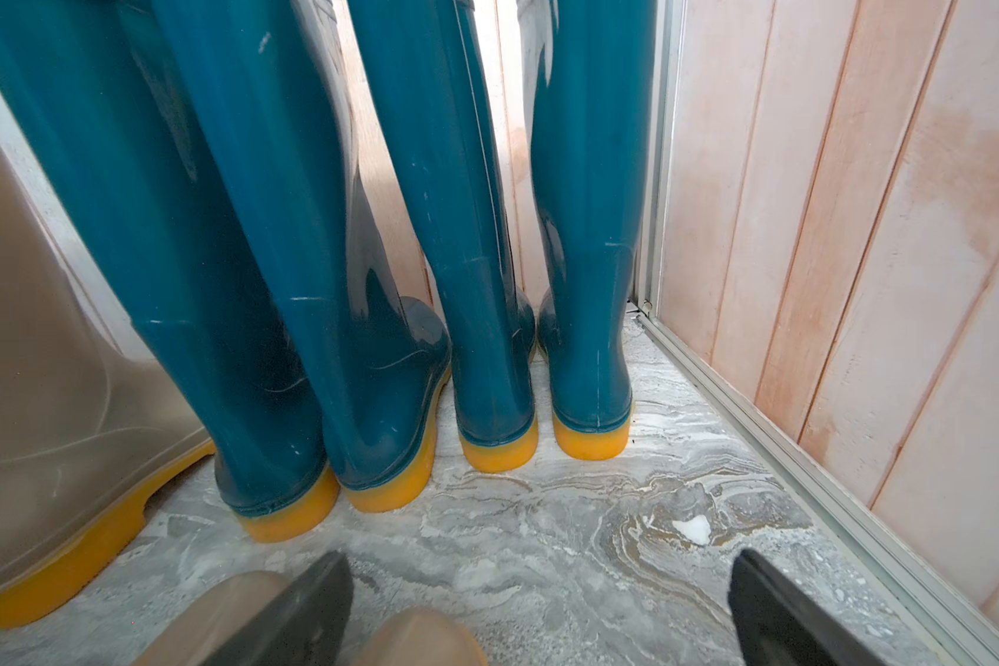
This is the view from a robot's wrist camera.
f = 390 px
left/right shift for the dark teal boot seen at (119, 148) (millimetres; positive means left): 150
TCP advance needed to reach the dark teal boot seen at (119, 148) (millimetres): 90
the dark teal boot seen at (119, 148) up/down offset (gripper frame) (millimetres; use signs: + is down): -85
